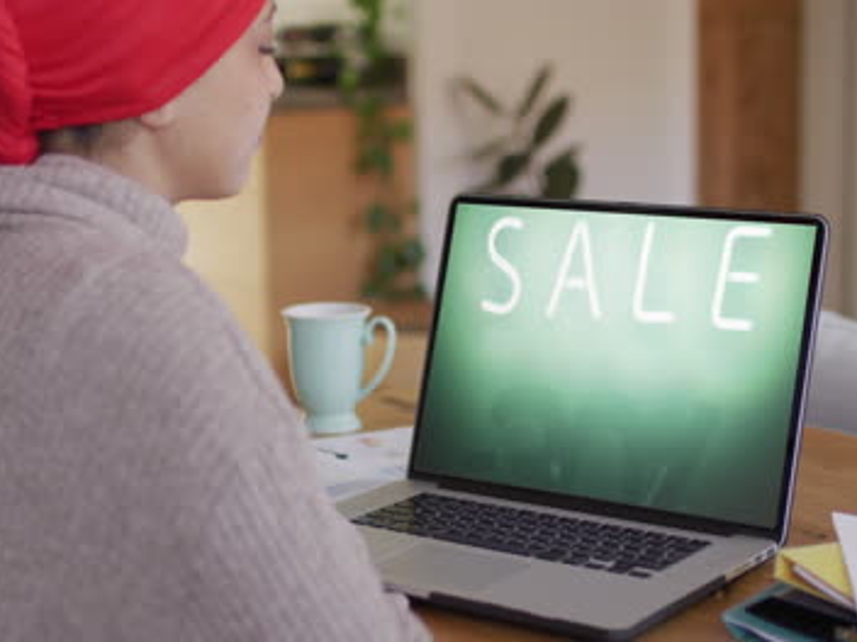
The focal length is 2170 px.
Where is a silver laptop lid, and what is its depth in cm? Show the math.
Pixel: (624, 358)
Endpoints: (429, 348), (809, 363)
Size in pixels = √((809 − 429)² + (363 − 348)²) = 380 px
Actual size ≈ 29.4 cm
Distance from the camera = focal length × actual size / size in pixels = 2170 × 29.4 / 380 = 167.9 cm
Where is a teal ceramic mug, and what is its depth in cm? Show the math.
Pixel: (334, 361)
Endpoints: (329, 434), (337, 305)
Size in pixels = √((337 − 329)² + (434 − 305)²) = 129 px
Actual size ≈ 11.7 cm
Distance from the camera = focal length × actual size / size in pixels = 2170 × 11.7 / 129 = 196.8 cm
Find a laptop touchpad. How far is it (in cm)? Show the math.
Pixel: (449, 567)
Endpoints: (381, 567), (524, 570)
Size in pixels = √((524 − 381)² + (570 − 567)²) = 143 px
Actual size ≈ 10.1 cm
Distance from the camera = focal length × actual size / size in pixels = 2170 × 10.1 / 143 = 153.3 cm
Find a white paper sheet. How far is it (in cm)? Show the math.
Pixel: (361, 460)
Endpoints: (320, 472), (410, 446)
Size in pixels = √((410 − 320)² + (472 − 446)²) = 94 px
Actual size ≈ 7.9 cm
Distance from the camera = focal length × actual size / size in pixels = 2170 × 7.9 / 94 = 182.4 cm
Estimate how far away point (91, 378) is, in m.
1.256
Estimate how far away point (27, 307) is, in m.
1.281
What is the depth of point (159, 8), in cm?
132.9
